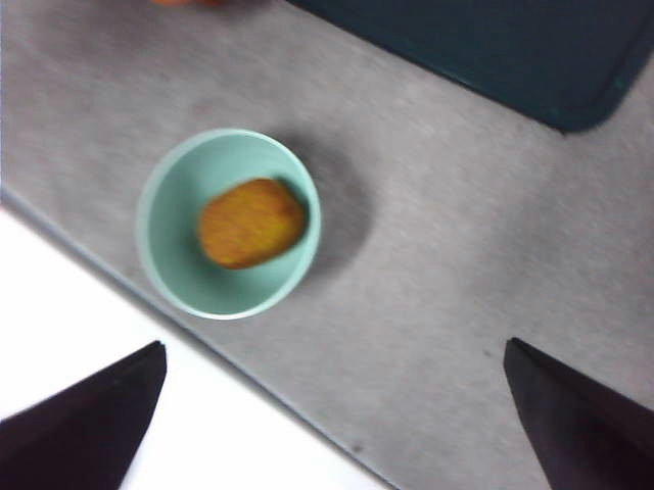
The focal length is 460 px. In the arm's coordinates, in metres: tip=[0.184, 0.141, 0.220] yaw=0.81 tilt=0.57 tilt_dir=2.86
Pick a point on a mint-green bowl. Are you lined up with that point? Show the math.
Mint-green bowl: at (219, 158)
Where the gripper would land: (416, 324)
Offset right in the picture ≈ -0.129 m
Offset up in the picture ≈ 0.111 m
Picture right, in the arm's axes = (cos(yaw), sin(yaw)) = (cos(0.81), sin(0.81)) = (0.689, 0.724)
Picture up, in the arm's axes = (-sin(yaw), cos(yaw)) = (-0.724, 0.689)
Move = offset right × picture right + offset up × picture up = -0.129 × (0.689, 0.724) + 0.111 × (-0.724, 0.689) = (-0.169, -0.017) m
Target = tip + move = (0.184, 0.141) + (-0.169, -0.017) = (0.015, 0.124) m
Distance to move = √((-0.169)² + (-0.017)²) = 0.170 m
Lined up (within 0.02 m)? 0.170 ≥ 0.02, so no
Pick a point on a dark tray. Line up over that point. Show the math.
Dark tray: at (559, 60)
Where the gripper would land: (416, 324)
Offset right in the picture ≈ 0.093 m
Offset up in the picture ≈ 0.172 m
Picture right, in the arm's axes = (cos(yaw), sin(yaw)) = (cos(0.81), sin(0.81)) = (0.689, 0.724)
Picture up, in the arm's axes = (-sin(yaw), cos(yaw)) = (-0.724, 0.689)
Move = offset right × picture right + offset up × picture up = 0.093 × (0.689, 0.724) + 0.172 × (-0.724, 0.689) = (-0.060, 0.186) m
Target = tip + move = (0.184, 0.141) + (-0.060, 0.186) = (0.124, 0.327) m
Distance to move = √((-0.060)² + 0.186²) = 0.195 m
Lined up before the move (within 0.02 m)? 0.195 ≥ 0.02, so no
